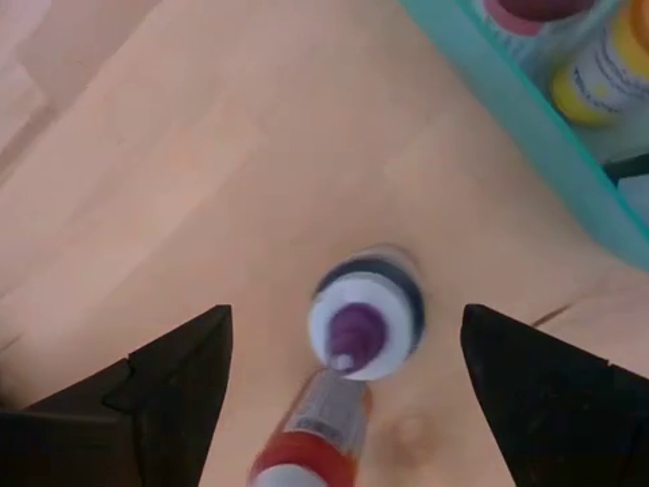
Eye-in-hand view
1. In this picture, how far from the camera is the purple-tipped food coloring bottle at (364, 318)? Answer in centimetres. A rough figure will do. Write numbers in words.
Thirteen centimetres.
2. In this picture, how far from the camera is pixel (419, 348)? Answer in centimetres. A rough figure will do. Write numbers in words.
Twenty-one centimetres.
3. In this picture, how far from the camera is pixel (587, 106)? Answer in centimetres. A rough figure will do. Write numbers in words.
Seventeen centimetres.
